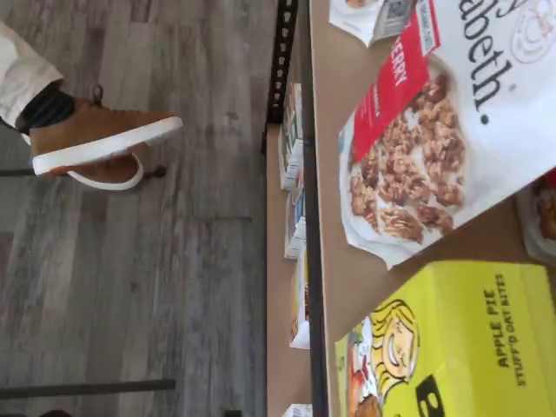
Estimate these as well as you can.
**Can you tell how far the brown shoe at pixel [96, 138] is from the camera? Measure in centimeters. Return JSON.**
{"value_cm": 107}

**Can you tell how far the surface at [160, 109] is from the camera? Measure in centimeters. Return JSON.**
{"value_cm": 130}

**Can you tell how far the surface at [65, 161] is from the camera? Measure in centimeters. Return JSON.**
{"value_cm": 107}

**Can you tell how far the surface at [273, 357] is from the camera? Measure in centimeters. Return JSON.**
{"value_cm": 98}

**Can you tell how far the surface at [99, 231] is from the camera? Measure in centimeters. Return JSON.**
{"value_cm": 114}

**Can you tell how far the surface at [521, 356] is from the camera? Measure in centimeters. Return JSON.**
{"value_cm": 19}

